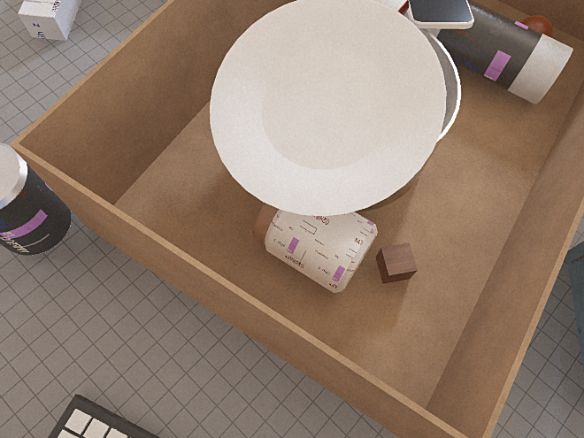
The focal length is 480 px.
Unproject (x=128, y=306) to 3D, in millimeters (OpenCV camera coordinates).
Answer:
(-166, 89, 496)

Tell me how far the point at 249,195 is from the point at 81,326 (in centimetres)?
21.8

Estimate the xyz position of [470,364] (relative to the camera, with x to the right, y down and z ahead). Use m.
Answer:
(0.154, 0.125, 0.406)

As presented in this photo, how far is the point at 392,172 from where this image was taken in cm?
40.6

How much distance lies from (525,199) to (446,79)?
177mm

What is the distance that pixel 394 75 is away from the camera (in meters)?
0.431

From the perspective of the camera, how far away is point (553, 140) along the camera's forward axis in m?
0.591

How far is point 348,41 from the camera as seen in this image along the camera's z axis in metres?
0.447

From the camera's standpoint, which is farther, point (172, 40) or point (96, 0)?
point (96, 0)

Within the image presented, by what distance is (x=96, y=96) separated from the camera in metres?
0.419

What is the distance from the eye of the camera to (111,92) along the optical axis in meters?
0.433

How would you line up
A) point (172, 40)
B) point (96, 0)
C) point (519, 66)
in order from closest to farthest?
point (172, 40) → point (519, 66) → point (96, 0)

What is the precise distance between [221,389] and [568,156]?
0.424 metres

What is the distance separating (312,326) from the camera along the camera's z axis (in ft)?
1.607

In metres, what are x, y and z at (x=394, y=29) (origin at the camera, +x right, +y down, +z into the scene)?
(0.094, -0.174, 0.431)

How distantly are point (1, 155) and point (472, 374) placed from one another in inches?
17.69

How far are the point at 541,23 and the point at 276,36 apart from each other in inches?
15.07

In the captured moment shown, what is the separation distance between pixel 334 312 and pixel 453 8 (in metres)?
0.353

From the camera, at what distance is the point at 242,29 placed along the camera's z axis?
1.876ft

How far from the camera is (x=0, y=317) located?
48.8cm

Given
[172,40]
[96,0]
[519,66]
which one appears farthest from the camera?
[96,0]

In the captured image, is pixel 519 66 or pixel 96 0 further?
pixel 96 0
